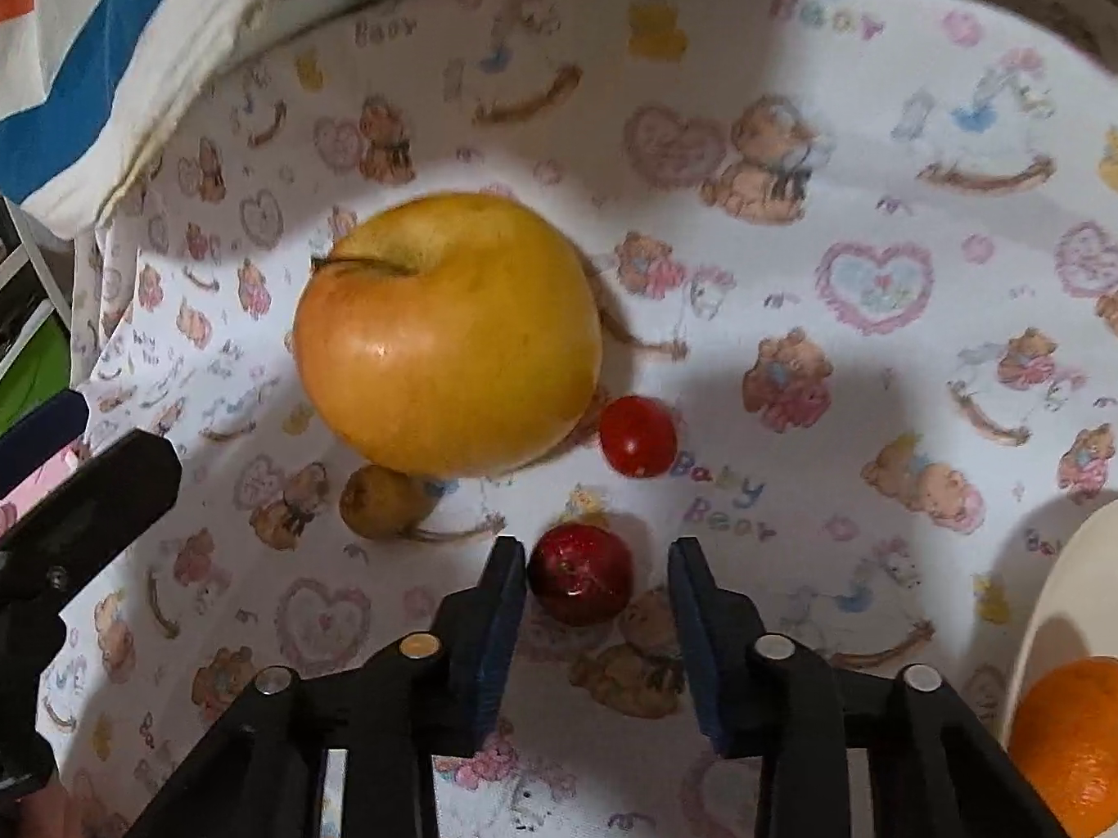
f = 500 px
With a barrier placed midway between the small red tomato at (639,439) and the small yellow fruit at (380,502), which side of it in the image, right or left, would the arm reach to grab the small red tomato at (639,439)?

right

Suppose the small yellow fruit at (380,502) gets towed away from the small red tomato at (639,439). Which side of the small yellow fruit at (380,502) is at the front, right or left?

left

